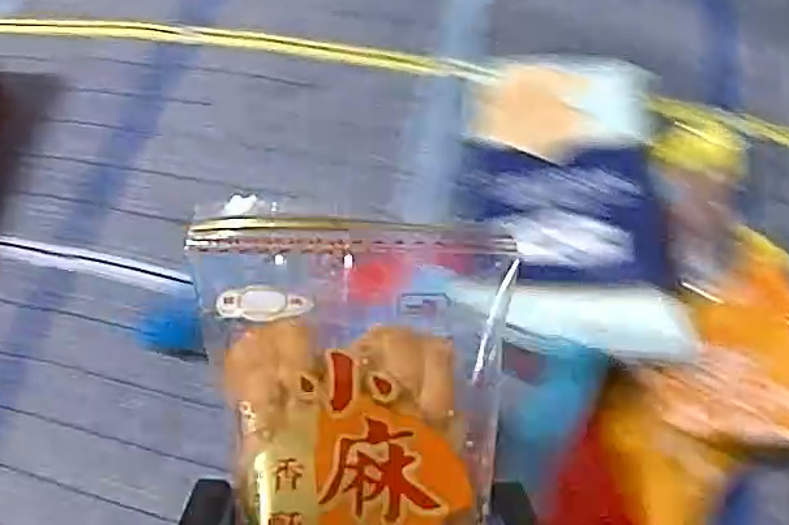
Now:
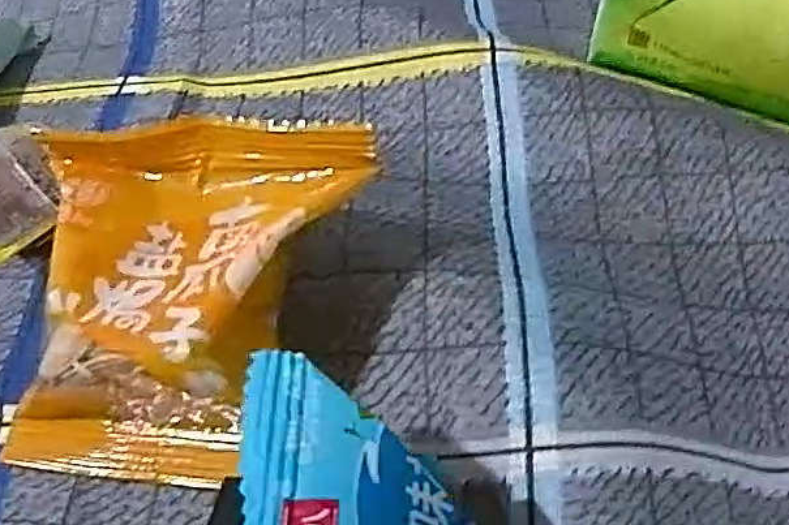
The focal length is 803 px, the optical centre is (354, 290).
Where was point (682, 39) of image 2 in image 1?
out of view
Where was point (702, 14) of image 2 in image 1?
out of view
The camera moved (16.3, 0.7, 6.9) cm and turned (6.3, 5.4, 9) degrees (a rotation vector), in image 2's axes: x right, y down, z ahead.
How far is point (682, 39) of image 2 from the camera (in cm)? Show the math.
Match in image 1: out of view, so can't triangulate
Depth by eye ≈ 18.4 cm
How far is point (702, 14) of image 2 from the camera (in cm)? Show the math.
Match in image 1: out of view, so can't triangulate
Depth by eye ≈ 17.6 cm
